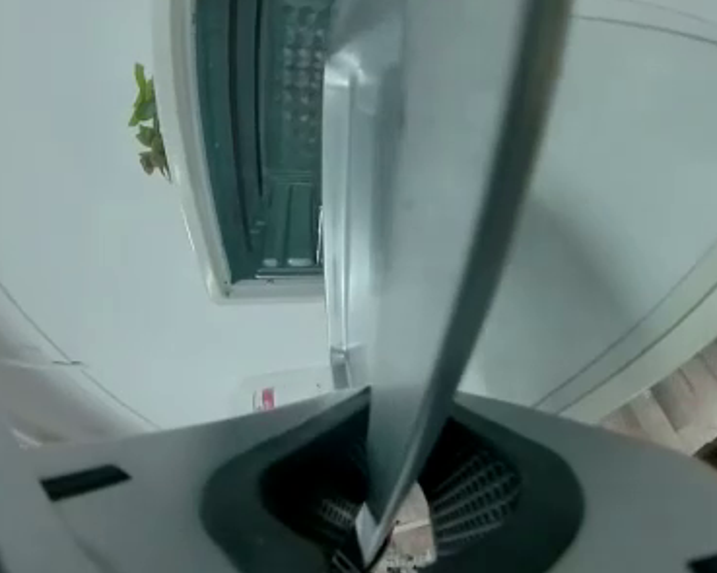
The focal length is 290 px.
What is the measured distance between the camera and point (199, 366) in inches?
52.15

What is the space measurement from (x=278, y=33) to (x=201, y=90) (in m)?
0.228

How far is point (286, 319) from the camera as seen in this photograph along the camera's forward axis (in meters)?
1.114

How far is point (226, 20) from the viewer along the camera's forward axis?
17.5cm

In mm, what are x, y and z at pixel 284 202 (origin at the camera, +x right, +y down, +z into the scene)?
(-115, -126, 436)

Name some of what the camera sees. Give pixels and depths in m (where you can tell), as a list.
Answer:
- toaster oven (257, 67): 0.321 m
- tray (451, 88)

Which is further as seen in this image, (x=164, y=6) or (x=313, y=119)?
(x=313, y=119)

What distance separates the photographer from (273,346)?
126.0 centimetres

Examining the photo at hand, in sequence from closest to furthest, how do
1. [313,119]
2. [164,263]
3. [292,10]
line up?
[292,10]
[313,119]
[164,263]

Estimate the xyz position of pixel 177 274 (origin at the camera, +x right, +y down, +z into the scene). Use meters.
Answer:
(-0.562, -0.023, 0.858)

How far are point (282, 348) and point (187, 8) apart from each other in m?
1.255

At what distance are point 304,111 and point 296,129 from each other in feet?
0.102

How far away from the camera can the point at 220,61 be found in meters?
0.195

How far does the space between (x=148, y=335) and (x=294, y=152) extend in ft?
3.503

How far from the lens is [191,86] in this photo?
16.8 centimetres

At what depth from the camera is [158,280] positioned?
2.830ft

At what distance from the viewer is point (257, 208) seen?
1.358 feet

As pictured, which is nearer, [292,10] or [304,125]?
[292,10]
